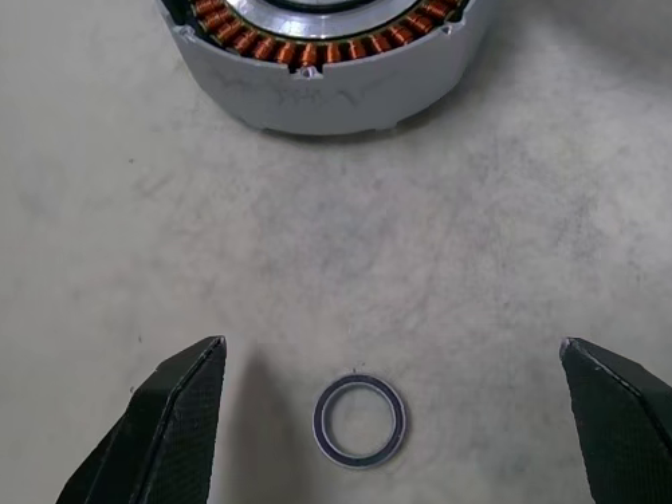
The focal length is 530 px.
[request] Which is nearer to us in this shot, the housing at <317, 50> or the point at <541, 405>?
[reply] The point at <541, 405>
[request] Give me the range from the camera to the point at <600, 87>. Measure in cm. Roughly is fine. Don't use digits.
[reply] Fifteen centimetres
[request] depth of the point at <617, 184>
Measure in cm. Roughly is fine. Don't use digits.
[reply] Thirteen centimetres
[request] From where this photo was taken, how far away is the point at <82, 149>? Measure in cm. Roughly is fine. Don't use digits.
[reply] Fifteen centimetres
[request] Does the gap between the lens and the point at <538, 123> exceed 8 centimetres?
[reply] Yes
[request] Tell me the distance between the housing at <317, 50> and the point at <179, 144>. Measure in cm. Roughly is fine. Don't use digits.
[reply] Five centimetres
[request] How far is the point at <179, 144> from me, looking through this camera? Measure in cm. Roughly is fine. Don't use digits.
[reply] Fifteen centimetres
